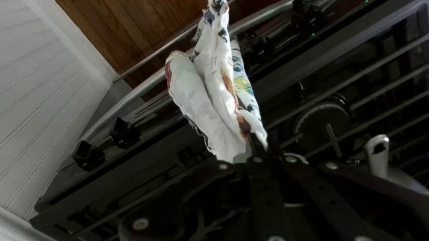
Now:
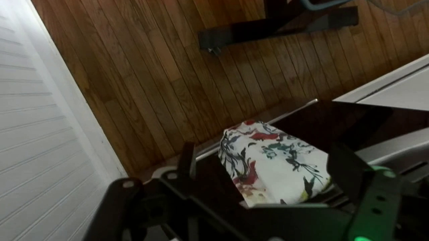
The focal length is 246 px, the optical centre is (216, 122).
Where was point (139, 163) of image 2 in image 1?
[122, 57]
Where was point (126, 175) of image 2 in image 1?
[113, 70]
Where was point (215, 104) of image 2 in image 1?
out of view
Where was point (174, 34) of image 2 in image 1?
out of view
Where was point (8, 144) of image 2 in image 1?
[4, 45]
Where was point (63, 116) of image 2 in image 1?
[40, 19]
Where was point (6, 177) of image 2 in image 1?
[13, 69]
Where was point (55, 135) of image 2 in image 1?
[39, 36]
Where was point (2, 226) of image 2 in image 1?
[25, 101]
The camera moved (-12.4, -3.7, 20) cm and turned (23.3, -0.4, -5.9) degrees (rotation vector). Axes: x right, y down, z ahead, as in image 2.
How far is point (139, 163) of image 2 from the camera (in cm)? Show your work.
In image 1: (122, 57)
Lens distortion: small
Without the rotation = (122, 57) rotated by (-23.3, 0.4, 5.9) degrees = (129, 150)
Disparity in y = 150 − 163 = -13 px
Pixels from centre = 150 − 122 = 28 px
Depth = (focal length × move down − pixels from centre × move ahead) ÷ disparity = (246 × (-3.7) − 28 × 20) ÷ (-13) = (-910.2 − 560) ÷ (-13) = -1470.2 ÷ (-13) = 113.1 cm
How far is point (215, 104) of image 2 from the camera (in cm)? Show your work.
In image 1: out of view, so can't triangulate
Depth ≈ 110.2 cm
